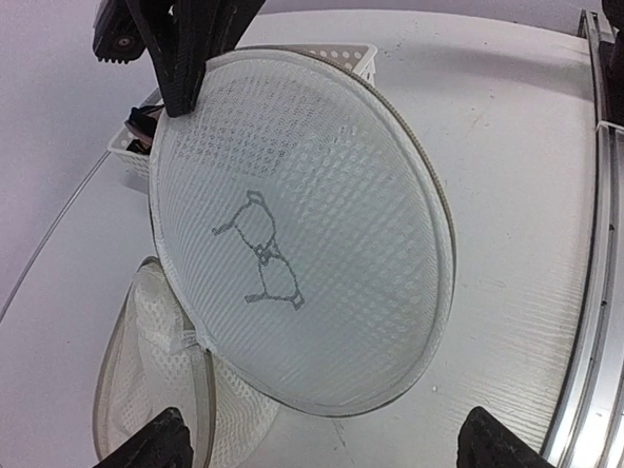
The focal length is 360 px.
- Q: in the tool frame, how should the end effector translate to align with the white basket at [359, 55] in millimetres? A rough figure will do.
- Right by 36 millimetres, up by 125 millimetres.
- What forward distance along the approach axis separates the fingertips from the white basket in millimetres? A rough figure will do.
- 351 millimetres.
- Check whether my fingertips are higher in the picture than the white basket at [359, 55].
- No.
